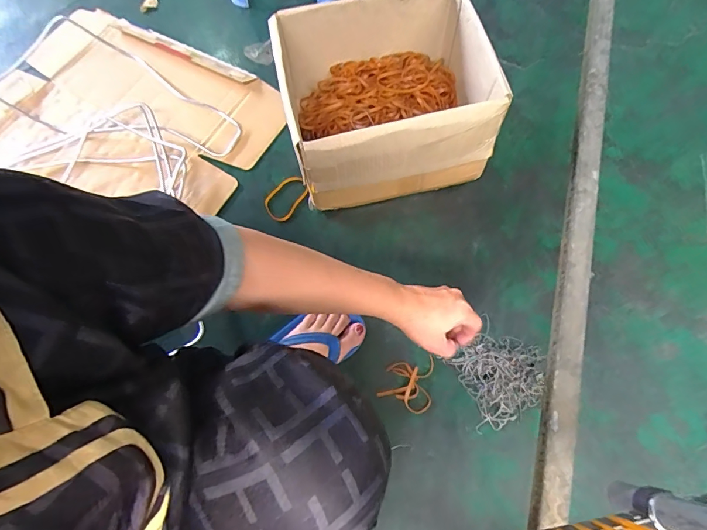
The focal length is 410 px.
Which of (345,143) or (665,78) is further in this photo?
(665,78)

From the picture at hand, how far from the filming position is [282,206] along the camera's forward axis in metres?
0.752

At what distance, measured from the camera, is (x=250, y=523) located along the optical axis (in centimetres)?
22.9

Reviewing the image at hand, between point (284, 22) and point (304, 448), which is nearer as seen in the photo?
point (304, 448)

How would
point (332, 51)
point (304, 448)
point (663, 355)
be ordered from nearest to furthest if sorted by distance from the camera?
point (304, 448) → point (663, 355) → point (332, 51)

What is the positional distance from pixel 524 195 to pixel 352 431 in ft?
2.045

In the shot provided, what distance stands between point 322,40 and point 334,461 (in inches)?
27.99

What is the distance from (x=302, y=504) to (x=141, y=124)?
0.805m

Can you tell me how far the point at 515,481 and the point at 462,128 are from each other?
1.657 feet

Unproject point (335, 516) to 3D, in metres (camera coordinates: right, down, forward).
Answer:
(-0.010, 0.139, 0.227)

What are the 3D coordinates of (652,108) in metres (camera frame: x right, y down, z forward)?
(0.593, -0.310, 0.817)

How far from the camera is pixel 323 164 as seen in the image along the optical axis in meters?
0.604

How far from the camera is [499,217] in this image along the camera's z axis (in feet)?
2.381

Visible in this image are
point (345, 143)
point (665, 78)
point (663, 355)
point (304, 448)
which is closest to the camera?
point (304, 448)

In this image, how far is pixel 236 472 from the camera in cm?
23.3

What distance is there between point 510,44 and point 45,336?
100.8 cm

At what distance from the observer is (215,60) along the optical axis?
2.851 ft

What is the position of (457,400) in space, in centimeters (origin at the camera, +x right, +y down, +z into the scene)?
(15.9, 20.6, 62.8)

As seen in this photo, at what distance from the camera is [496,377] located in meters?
0.624

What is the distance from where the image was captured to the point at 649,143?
0.788 metres

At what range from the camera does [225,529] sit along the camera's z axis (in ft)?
0.782

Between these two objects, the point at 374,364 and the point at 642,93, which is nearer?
the point at 374,364

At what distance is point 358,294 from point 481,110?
1.087 ft
